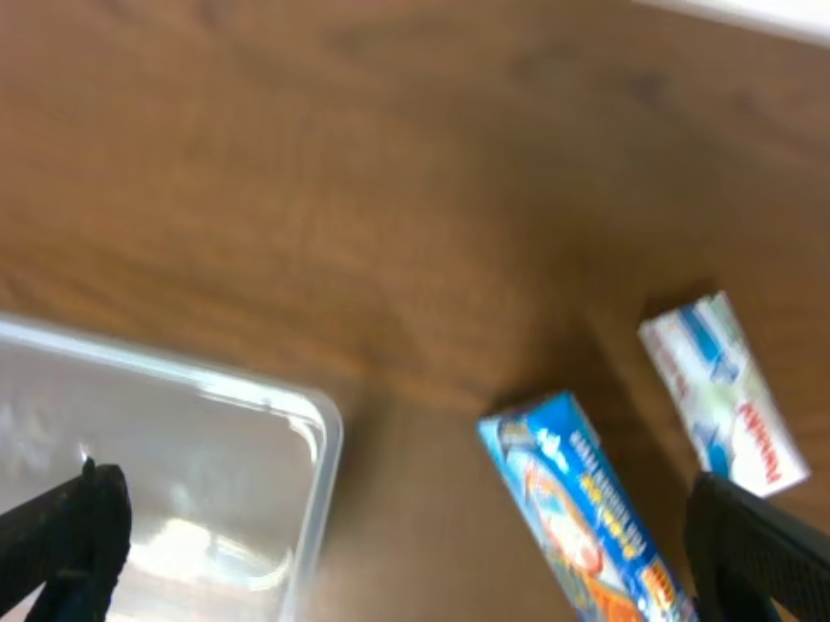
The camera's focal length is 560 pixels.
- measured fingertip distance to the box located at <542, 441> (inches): 7.0
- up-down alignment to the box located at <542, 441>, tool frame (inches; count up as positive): -3.6
